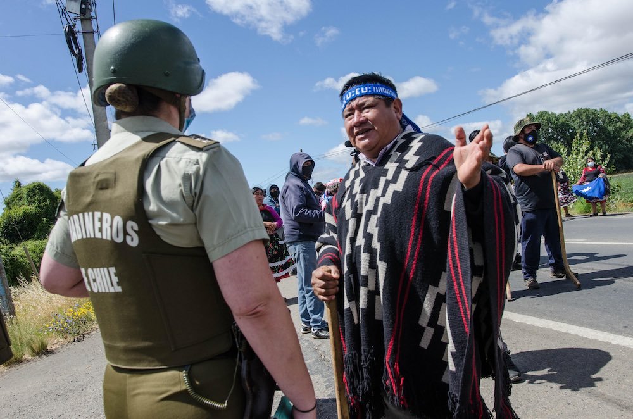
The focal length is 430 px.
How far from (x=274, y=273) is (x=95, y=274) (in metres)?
5.61

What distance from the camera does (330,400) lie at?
330cm

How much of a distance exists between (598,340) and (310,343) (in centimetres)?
271

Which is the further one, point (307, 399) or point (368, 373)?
point (368, 373)

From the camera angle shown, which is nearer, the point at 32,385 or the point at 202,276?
the point at 202,276

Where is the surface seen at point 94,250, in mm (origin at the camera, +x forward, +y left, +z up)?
(1239, 646, -120)

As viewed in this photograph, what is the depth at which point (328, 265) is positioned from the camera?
2121 mm

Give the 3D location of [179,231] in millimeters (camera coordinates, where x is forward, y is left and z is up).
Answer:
(1170, 376, -62)

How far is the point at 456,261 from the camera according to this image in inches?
66.2

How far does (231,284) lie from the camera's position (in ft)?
3.81

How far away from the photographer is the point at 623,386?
2861mm

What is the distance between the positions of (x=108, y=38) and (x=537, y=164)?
18.2ft

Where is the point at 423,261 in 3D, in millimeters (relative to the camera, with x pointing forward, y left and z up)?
(1767, -441, -213)

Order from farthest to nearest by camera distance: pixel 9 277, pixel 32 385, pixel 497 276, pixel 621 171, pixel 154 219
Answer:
pixel 621 171
pixel 9 277
pixel 32 385
pixel 497 276
pixel 154 219

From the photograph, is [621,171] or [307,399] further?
[621,171]

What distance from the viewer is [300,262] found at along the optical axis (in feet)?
17.1

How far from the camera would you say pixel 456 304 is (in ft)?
5.48

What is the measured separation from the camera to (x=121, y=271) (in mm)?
1194

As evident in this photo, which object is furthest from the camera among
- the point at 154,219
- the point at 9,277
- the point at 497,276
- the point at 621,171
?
the point at 621,171

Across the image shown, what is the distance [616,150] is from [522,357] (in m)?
87.4

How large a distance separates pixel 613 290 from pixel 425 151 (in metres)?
4.56

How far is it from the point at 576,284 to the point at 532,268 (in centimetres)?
54

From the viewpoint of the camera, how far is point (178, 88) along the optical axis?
1392 millimetres
